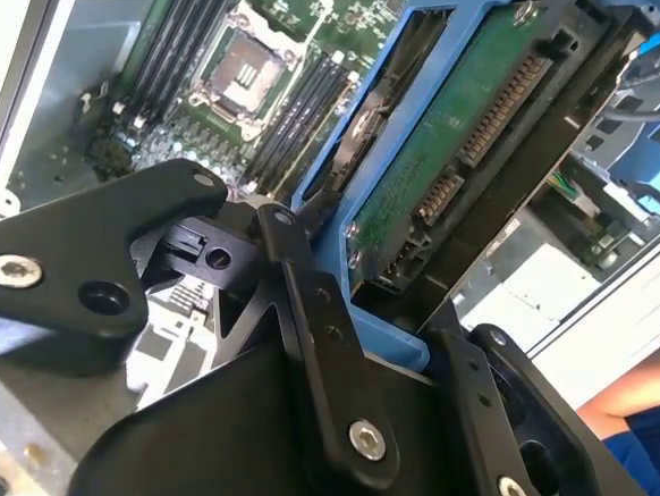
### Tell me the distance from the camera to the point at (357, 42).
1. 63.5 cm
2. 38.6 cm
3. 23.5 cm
2

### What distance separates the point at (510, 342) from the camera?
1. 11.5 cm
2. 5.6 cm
1

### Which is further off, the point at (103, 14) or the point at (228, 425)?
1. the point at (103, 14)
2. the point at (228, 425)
1

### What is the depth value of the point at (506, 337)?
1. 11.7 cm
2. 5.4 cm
1

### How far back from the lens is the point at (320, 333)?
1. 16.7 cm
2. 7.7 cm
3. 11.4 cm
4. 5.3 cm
2

